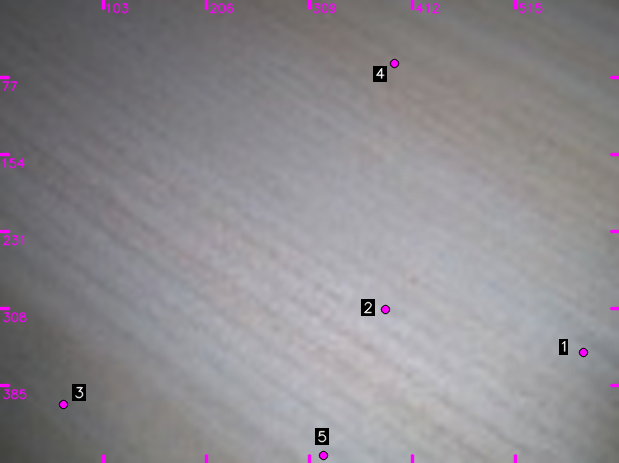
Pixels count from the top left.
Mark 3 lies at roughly 10.7 cm from the camera.
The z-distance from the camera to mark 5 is 10.8 cm.
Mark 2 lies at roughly 11.6 cm from the camera.
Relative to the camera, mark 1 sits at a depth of 11.6 cm.
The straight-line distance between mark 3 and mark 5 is 2.8 cm.
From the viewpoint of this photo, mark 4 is 13.1 cm away.
